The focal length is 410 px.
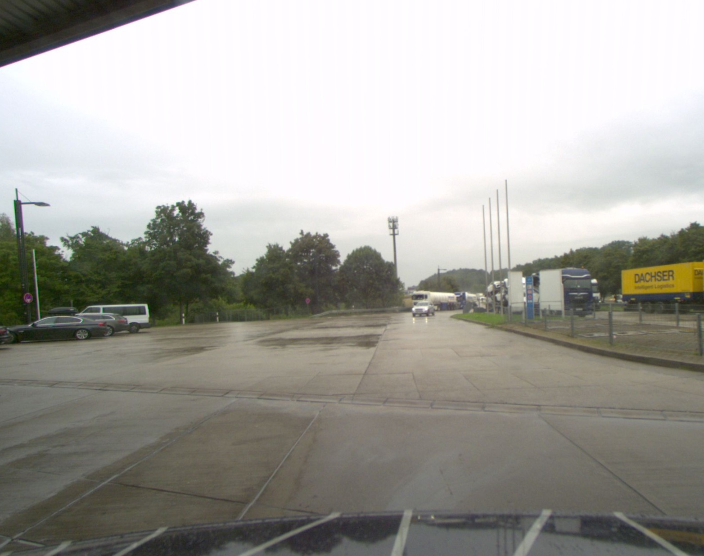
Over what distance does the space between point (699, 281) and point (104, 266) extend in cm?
5189

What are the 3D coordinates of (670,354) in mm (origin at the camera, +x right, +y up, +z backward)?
(7609, -1794, -8695)

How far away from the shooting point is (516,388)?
7010 mm

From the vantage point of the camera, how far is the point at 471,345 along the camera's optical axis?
14.0m

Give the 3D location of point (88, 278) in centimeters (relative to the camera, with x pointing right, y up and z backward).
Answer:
(-2359, -23, -4136)

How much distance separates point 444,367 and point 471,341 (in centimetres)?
631

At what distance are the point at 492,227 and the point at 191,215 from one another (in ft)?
108

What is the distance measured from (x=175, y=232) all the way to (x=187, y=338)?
24.6 meters

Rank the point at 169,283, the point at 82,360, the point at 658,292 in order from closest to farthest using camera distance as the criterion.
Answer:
1. the point at 82,360
2. the point at 658,292
3. the point at 169,283

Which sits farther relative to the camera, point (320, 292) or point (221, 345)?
point (320, 292)

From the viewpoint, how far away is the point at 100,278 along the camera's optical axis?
41681 mm

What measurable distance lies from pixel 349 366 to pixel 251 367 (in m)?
2.75

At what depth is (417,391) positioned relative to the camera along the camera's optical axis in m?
7.30

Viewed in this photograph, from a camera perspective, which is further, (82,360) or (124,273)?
(124,273)

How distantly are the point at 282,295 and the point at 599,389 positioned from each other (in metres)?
52.6

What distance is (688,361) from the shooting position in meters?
7.83

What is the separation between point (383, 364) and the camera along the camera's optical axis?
427 inches

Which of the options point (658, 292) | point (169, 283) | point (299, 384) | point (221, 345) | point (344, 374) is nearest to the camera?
point (299, 384)

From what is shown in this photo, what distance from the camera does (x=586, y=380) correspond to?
7.46m

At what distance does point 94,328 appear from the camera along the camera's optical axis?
81.8ft

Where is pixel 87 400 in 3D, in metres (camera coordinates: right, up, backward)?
(-4.93, -2.36, -8.45)

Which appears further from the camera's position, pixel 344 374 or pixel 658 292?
pixel 658 292

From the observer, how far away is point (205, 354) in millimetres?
14846
